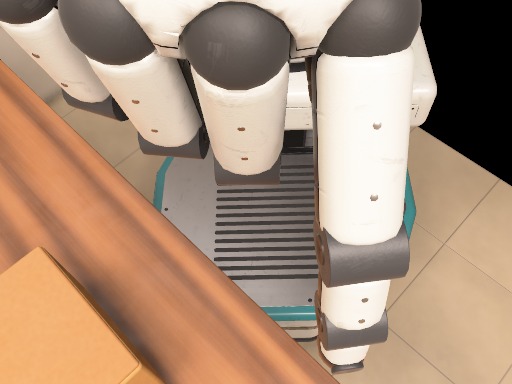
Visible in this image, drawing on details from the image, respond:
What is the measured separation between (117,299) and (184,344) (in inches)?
3.29

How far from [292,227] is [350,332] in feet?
3.062

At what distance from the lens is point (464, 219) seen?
136.9 centimetres

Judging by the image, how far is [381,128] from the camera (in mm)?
110

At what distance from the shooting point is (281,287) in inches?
39.81

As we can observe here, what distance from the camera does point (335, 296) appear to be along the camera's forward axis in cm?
14.2

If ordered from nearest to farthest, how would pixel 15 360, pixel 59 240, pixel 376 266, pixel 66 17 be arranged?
pixel 66 17 < pixel 376 266 < pixel 15 360 < pixel 59 240

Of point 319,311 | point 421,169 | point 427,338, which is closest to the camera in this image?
point 319,311

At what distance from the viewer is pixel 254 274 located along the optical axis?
1028 mm

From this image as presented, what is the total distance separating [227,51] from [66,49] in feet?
0.184

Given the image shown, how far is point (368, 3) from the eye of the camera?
9.7 centimetres

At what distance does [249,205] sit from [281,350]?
68.7 centimetres

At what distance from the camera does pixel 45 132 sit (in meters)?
0.585

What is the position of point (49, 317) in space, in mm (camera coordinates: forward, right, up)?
(359, -157, -95)

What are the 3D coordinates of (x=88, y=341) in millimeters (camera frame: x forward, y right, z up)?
(348, -124, -110)

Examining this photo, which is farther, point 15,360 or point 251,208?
point 251,208

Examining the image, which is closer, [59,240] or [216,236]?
[59,240]

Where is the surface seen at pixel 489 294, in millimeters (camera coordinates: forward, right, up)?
(1252, 620, -272)

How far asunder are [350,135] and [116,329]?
342 mm

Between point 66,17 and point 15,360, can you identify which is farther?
point 15,360

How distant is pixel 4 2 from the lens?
108mm

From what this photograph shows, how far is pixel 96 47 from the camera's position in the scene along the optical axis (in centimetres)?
10.3

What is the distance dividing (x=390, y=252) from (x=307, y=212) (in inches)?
38.46
